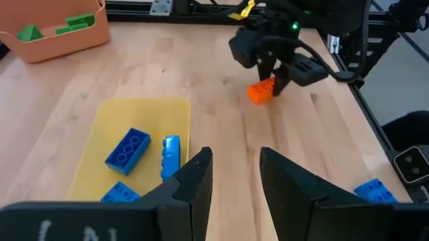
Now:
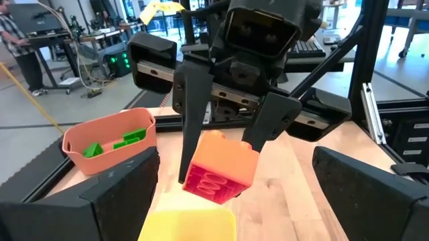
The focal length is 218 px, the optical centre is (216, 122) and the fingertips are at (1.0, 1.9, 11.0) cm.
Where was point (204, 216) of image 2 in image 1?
[162, 103]
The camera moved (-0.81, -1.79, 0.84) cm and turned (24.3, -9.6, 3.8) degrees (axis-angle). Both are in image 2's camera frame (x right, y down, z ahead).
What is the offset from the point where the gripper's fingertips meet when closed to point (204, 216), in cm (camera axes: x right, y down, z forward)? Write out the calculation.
In image 1: (162, 103)
Lens distortion: small, but the shift is too small to rely on once the turn is undone
Estimated depth ≈ 29.8 cm
Right of the camera ≈ -1.6 cm
Down from the camera ≈ 13.0 cm
From the fingertips = (right, down, depth) - fingertips = (-1.6, 13.0, 29.8) - (1.0, 1.9, 11.0) = (-2.6, 11.1, 18.8) cm
Is that point where the fingertips would close? no
